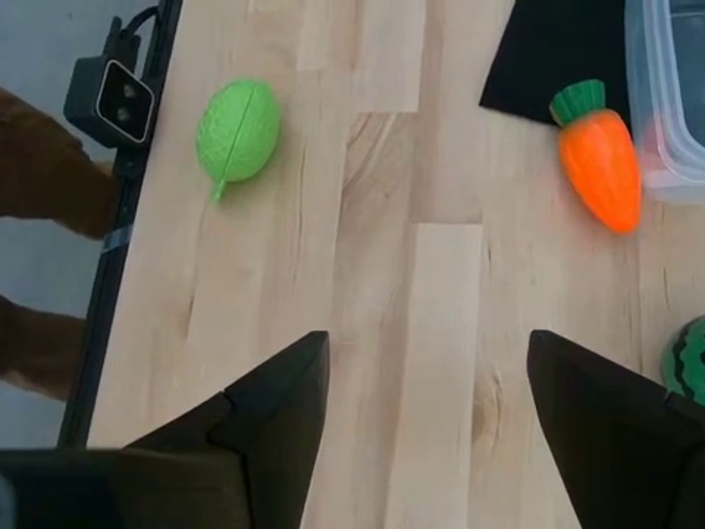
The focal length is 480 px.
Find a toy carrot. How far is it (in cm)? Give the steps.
Pixel: (595, 144)
Endpoints: (570, 85), (628, 231)
Size in the image = sqrt((628 - 570)**2 + (231 - 85)**2) = 157 px
True size ~ 9.0 cm
Distance = focal length * true size / size in the image = 480 * 9.0 / 157 = 27.5 cm
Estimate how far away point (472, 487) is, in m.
0.259
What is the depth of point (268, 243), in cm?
31.3
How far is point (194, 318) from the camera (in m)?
0.306
